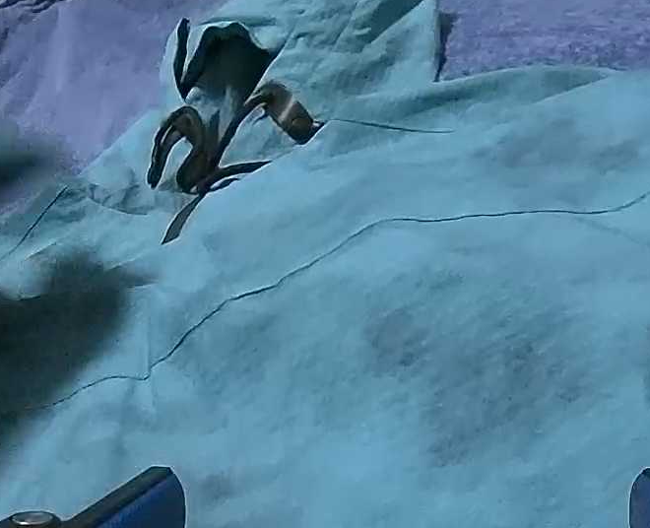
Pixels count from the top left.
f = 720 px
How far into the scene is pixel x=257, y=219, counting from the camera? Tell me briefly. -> Pixel x=257, y=219 has a depth from the camera of 0.421 m.
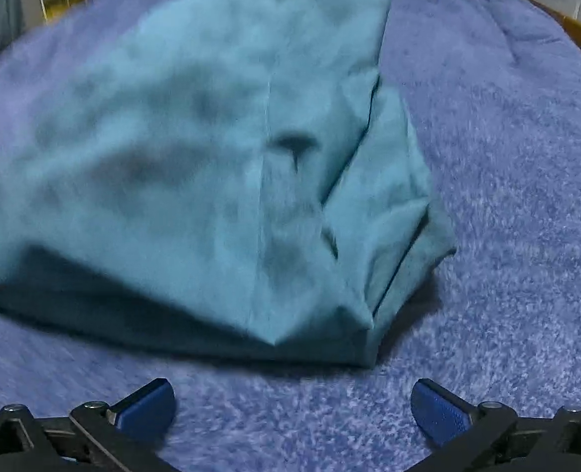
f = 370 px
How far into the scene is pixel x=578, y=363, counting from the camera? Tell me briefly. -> Pixel x=578, y=363 has a depth from the camera of 0.153 m.
